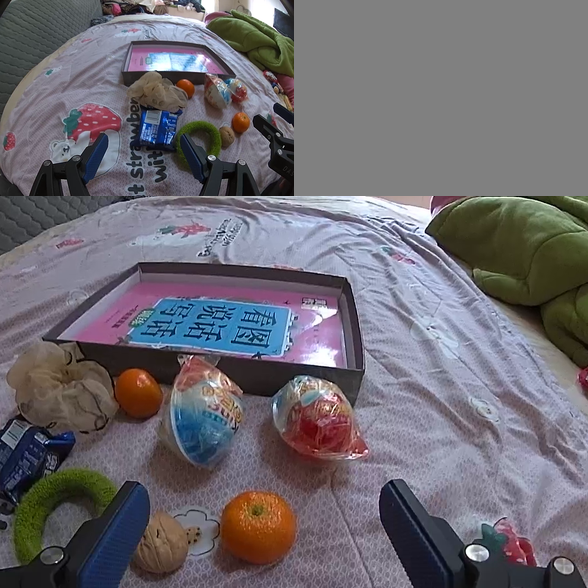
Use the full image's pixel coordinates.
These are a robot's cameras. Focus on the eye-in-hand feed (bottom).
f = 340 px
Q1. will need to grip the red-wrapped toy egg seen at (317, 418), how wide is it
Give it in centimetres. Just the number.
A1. 4.7

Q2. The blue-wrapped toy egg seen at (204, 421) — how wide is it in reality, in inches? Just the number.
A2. 1.7

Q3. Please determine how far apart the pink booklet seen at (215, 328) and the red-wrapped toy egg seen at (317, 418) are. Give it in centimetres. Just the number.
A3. 19.7

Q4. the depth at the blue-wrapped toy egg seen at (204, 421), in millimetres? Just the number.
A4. 187

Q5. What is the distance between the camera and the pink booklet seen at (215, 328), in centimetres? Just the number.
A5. 35.1

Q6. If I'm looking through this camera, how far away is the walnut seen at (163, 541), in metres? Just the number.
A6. 0.153

